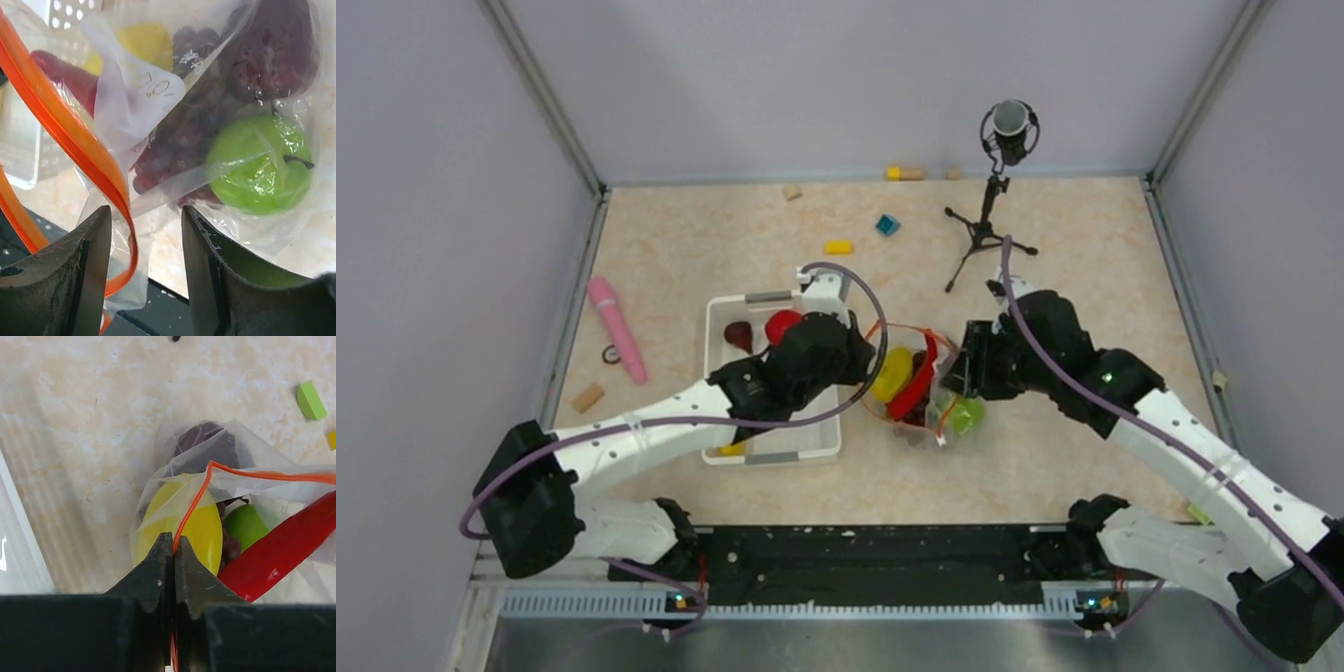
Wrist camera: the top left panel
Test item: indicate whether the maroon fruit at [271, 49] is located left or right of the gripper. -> right
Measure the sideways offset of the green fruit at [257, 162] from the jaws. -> right: 88 mm
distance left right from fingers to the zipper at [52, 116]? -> left: 35 mm
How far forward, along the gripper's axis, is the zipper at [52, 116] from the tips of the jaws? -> about 10 mm
